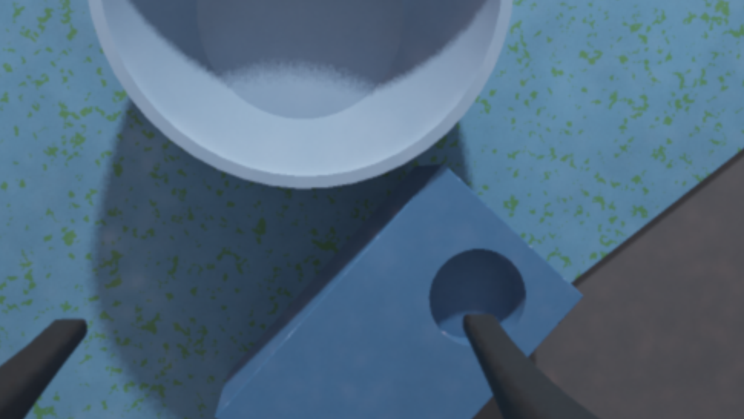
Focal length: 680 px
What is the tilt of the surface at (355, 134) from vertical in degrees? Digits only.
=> 31
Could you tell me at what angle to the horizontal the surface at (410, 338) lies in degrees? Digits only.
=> 0
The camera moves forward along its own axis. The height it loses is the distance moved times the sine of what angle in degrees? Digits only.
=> 82
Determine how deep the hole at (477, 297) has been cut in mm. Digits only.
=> 13
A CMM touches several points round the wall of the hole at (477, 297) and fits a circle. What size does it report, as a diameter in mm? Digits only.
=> 35
